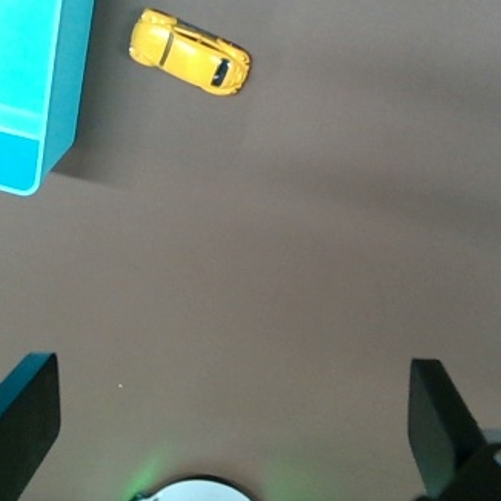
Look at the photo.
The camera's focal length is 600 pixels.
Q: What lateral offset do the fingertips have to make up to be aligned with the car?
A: left 4.8 centimetres
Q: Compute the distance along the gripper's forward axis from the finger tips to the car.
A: 34.8 centimetres
